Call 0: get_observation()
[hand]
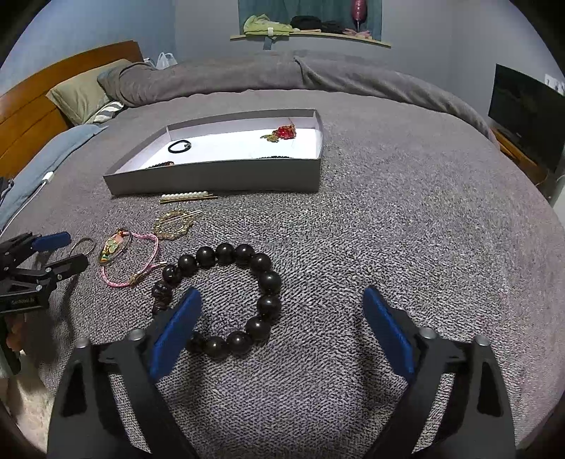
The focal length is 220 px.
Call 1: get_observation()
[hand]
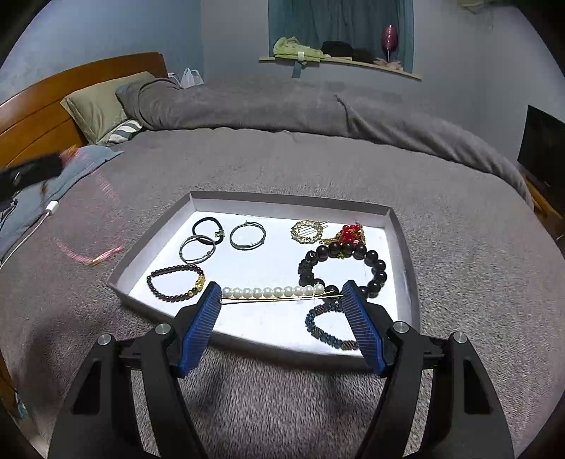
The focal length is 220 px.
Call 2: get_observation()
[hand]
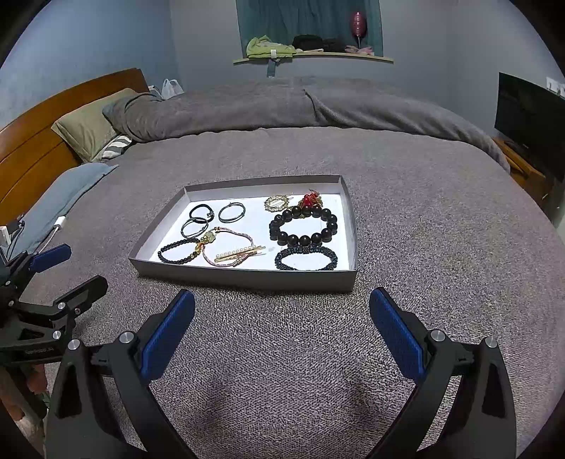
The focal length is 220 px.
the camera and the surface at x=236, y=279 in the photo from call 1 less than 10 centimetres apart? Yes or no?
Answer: no
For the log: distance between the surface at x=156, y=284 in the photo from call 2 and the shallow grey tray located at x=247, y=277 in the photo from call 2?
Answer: Looks like 13.7 centimetres.
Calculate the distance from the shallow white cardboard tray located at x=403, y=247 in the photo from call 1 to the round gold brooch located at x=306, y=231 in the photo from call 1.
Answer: ~12.0 centimetres
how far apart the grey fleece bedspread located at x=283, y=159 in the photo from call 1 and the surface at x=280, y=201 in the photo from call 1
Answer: ~21.4 centimetres
